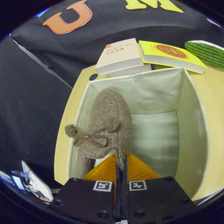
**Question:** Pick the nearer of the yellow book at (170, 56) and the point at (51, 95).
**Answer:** Pretty sure it's the yellow book at (170, 56).

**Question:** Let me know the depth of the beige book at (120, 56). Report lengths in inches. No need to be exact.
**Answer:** Estimated at 12 in.

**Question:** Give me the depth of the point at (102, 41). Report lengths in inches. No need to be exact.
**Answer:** Around 20 in.

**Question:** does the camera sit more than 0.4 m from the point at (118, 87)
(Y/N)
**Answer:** N

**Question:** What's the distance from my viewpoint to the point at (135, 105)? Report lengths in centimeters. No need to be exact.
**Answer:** Depth: 26 cm.

